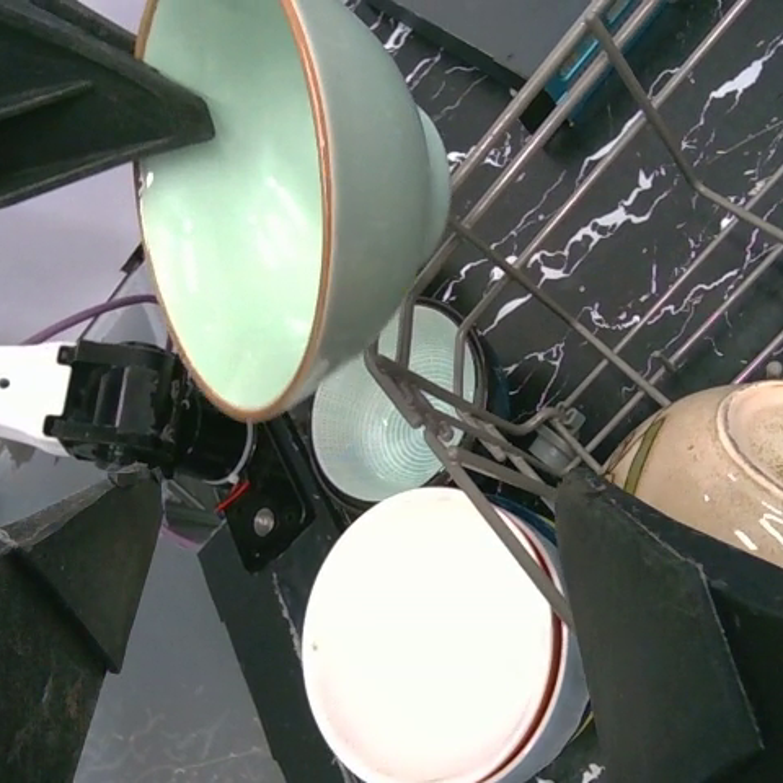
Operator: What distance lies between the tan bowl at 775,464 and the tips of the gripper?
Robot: 4.9 in in a straight line.
